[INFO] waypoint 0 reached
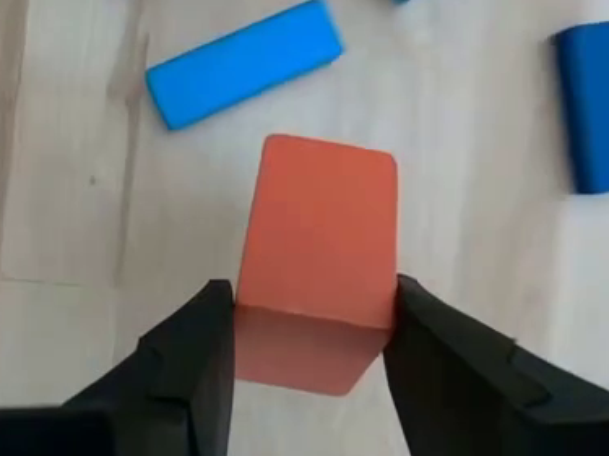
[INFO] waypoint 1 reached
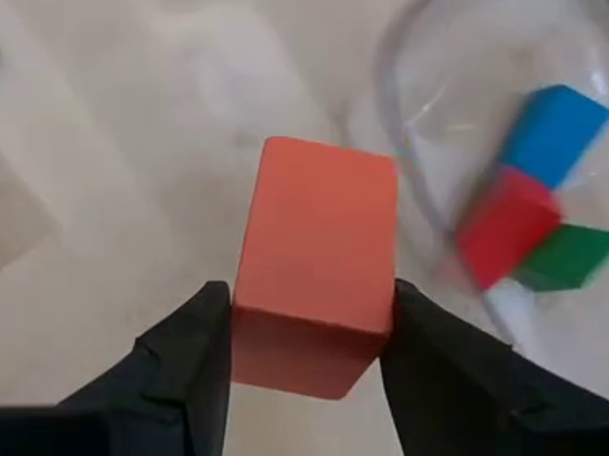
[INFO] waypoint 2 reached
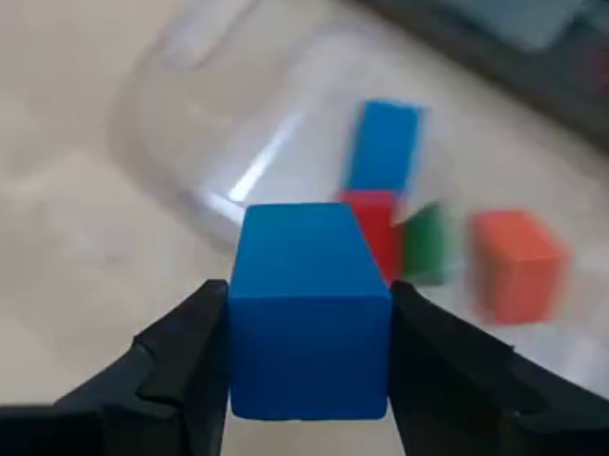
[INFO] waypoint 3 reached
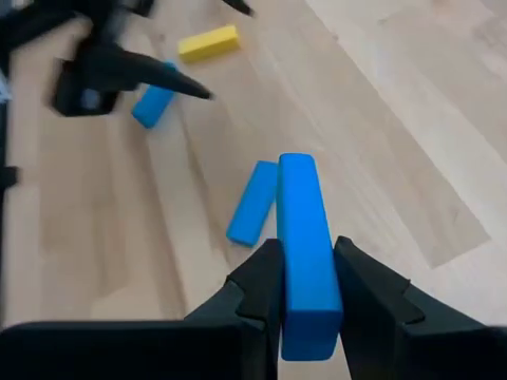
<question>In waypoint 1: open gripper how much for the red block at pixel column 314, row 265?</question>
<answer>Approx. 0.028 metres.</answer>
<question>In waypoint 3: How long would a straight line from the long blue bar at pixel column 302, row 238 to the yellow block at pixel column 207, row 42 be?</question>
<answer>Approx. 0.366 metres.</answer>
